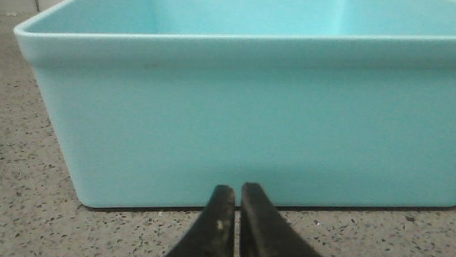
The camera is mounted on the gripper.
the box at pixel (325, 81) left or right of hand ... Right.
axial distance tip to the box at pixel (325, 81) ... 7.5 cm.
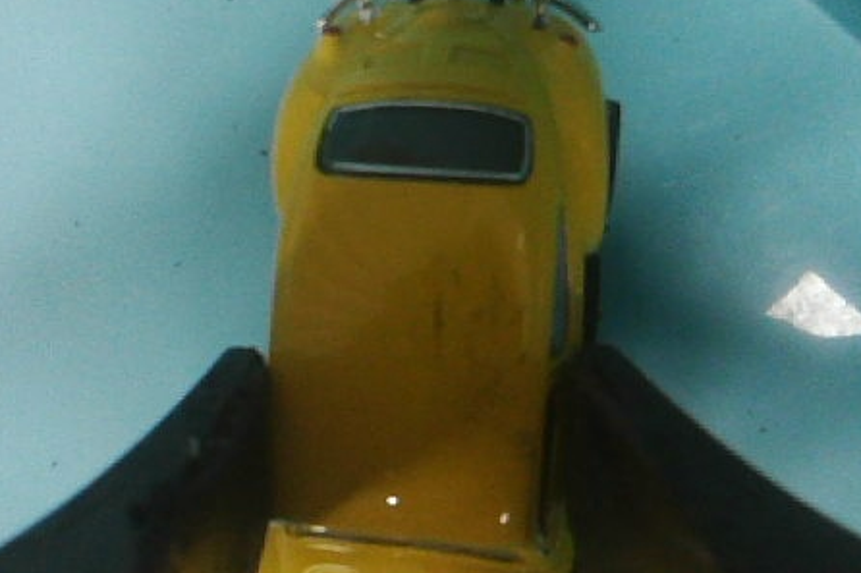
axial distance tip to the yellow beetle at pixel (448, 126) ... 1.0 cm.
